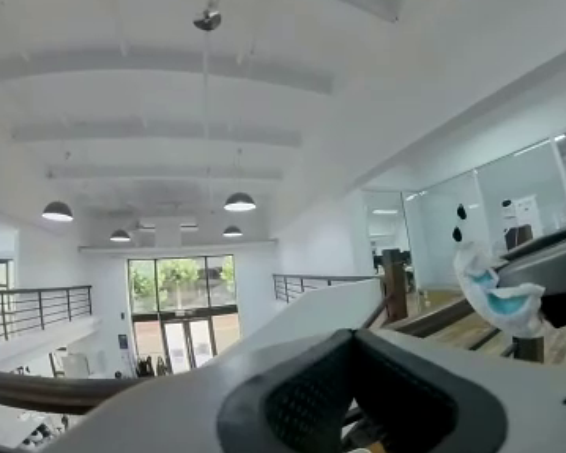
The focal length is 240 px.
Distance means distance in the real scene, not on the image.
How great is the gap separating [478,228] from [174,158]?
6.124m

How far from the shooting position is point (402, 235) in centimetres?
417.8

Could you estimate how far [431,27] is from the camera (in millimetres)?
1467

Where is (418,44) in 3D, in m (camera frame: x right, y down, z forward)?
(1.189, -1.753, 1.649)

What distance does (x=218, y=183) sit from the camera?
20.246 feet

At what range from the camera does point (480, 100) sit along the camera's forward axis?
3.809ft

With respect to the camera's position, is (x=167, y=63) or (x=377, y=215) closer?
(x=167, y=63)

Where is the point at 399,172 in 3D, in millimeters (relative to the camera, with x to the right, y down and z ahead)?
(2051, -969, 3815)

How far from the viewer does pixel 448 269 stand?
3615 mm

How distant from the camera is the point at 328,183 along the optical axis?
11.906 feet

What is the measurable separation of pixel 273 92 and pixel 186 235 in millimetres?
5055

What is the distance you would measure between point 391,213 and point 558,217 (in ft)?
9.381

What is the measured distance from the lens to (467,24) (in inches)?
43.89

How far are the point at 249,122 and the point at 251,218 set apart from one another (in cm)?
351.6

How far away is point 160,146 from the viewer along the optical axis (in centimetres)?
460.1

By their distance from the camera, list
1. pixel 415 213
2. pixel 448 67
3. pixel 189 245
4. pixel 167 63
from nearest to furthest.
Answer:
1. pixel 448 67
2. pixel 167 63
3. pixel 415 213
4. pixel 189 245

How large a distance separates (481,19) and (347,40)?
5.747ft

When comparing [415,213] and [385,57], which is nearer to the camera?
[385,57]

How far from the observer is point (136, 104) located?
3.565 m

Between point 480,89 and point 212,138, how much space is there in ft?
14.011

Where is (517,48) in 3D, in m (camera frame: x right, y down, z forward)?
(1.423, -1.175, 0.799)

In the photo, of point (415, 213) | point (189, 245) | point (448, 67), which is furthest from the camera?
point (189, 245)

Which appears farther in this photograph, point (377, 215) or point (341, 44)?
point (377, 215)
